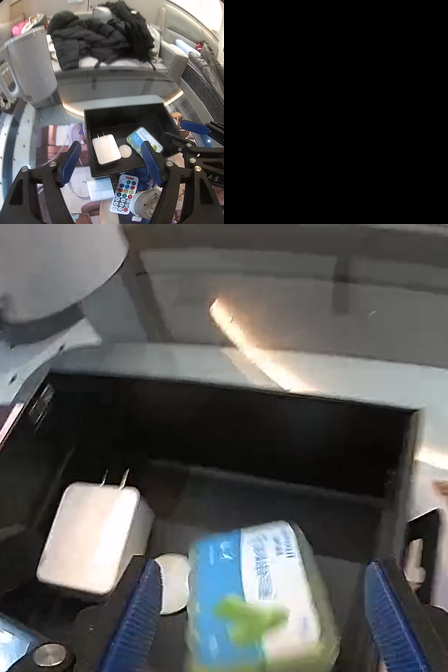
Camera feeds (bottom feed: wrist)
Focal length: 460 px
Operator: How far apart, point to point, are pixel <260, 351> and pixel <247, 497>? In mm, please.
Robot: Around 116mm.
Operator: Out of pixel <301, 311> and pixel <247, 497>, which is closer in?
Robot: pixel <247, 497>
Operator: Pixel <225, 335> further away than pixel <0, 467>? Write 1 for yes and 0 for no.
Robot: 1
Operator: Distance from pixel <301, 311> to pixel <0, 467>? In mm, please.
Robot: I'd say 229mm.
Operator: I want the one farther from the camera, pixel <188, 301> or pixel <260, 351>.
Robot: Farther: pixel <188, 301>
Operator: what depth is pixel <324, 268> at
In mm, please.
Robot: 347mm from the camera.
